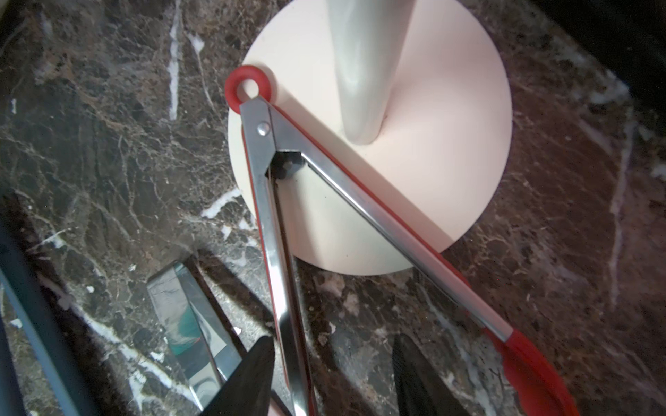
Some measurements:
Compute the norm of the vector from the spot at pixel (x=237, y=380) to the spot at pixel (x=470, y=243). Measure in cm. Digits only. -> 11.3
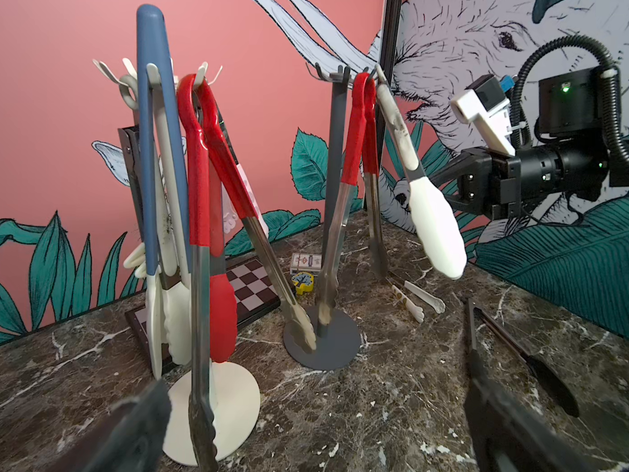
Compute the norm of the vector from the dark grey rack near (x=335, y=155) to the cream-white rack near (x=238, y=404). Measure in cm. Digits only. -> 35.6
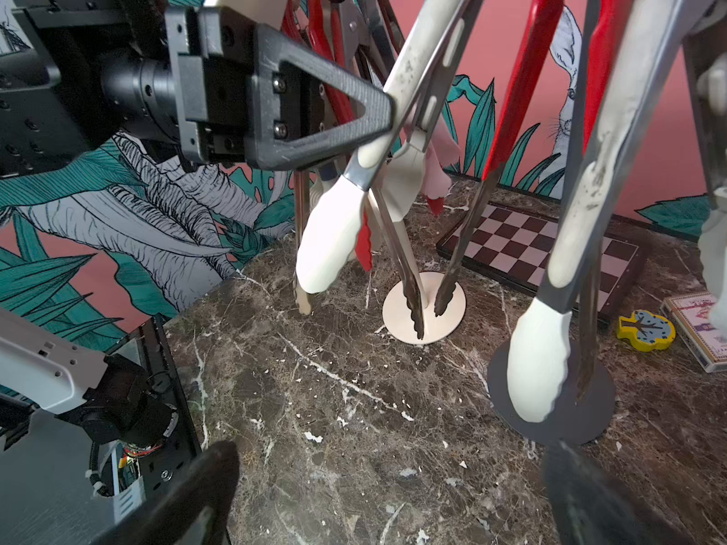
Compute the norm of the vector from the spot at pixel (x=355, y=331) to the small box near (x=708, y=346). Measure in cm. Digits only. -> 45.4
